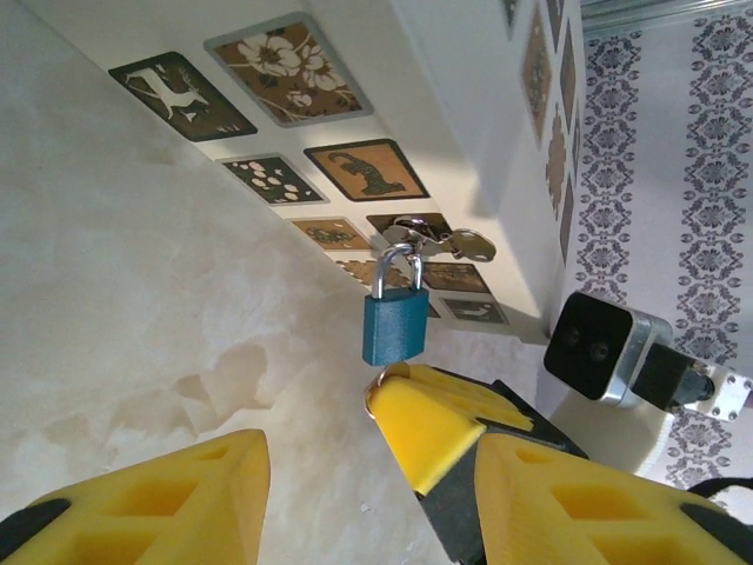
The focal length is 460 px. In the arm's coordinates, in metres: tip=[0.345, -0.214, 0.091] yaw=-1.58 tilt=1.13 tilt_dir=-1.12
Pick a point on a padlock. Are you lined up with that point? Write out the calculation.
Padlock: at (394, 326)
Spot straight below the gripper: (137, 401)
Gap right in the picture: about 0.062 m
Gap up in the picture: about 0.019 m
Picture right, in the arm's axes = (cos(yaw), sin(yaw)) = (cos(-1.58), sin(-1.58)) = (-0.009, -1.000)
Picture up, in the arm's axes = (-sin(yaw), cos(yaw)) = (1.000, -0.009)
Move = gap right * picture right + gap up * picture up = 0.062 * (-0.009, -1.000) + 0.019 * (1.000, -0.009) = (0.018, -0.062) m
New position = tip + move = (0.345, -0.214) + (0.018, -0.062) = (0.363, -0.276) m
Distance to move = sqrt(0.018^2 + (-0.062)^2) = 0.065 m
Lined up (within 0.02 m)? 0.065 >= 0.02, so no
